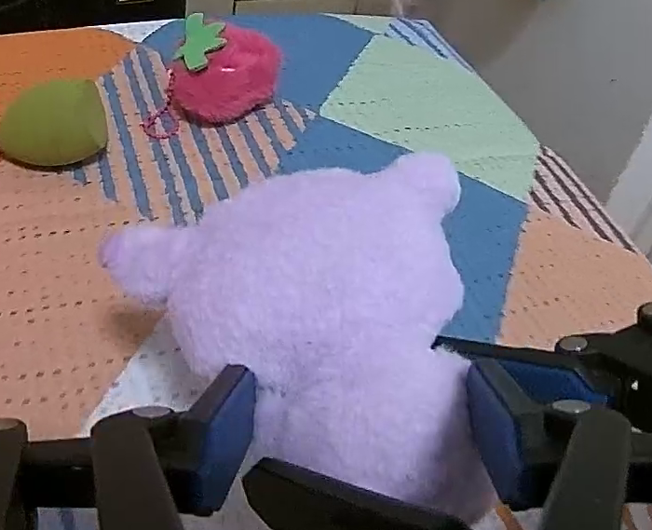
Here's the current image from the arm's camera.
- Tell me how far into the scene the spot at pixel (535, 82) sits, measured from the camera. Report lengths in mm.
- ~999 mm
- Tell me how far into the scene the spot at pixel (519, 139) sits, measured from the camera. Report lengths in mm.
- ~404 mm
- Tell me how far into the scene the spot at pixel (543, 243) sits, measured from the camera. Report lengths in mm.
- ~340 mm
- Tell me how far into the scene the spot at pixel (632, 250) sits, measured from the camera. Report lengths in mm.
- ~353 mm
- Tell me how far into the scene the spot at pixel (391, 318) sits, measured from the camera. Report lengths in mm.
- ~164 mm
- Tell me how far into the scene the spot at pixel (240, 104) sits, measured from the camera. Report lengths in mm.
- ~349 mm
